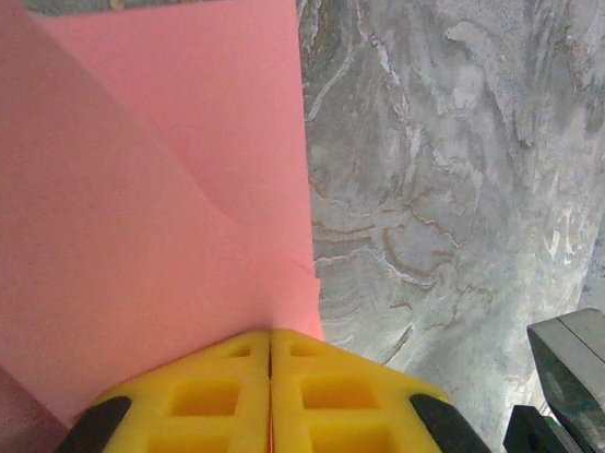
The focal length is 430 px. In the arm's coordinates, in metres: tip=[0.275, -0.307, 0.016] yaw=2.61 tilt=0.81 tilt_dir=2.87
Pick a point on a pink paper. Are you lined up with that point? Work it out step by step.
Pink paper: at (125, 168)
Where the gripper would land if it went straight down: (262, 349)
Offset right in the image ≈ -0.029 m
Offset up in the image ≈ 0.045 m
Image right, in the arm's axes = (cos(yaw), sin(yaw)) = (cos(2.61), sin(2.61)) = (-0.862, 0.507)
Image up, in the arm's axes = (-sin(yaw), cos(yaw)) = (-0.507, -0.862)
Move = offset right × image right + offset up × image up = -0.029 × (-0.862, 0.507) + 0.045 × (-0.507, -0.862) = (0.002, -0.053) m
New position = tip + move = (0.275, -0.307) + (0.002, -0.053) = (0.277, -0.360) m
Length of the move = √(0.002² + (-0.053)²) = 0.053 m
Lined up (within 0.02 m)? 0.053 ≥ 0.02, so no
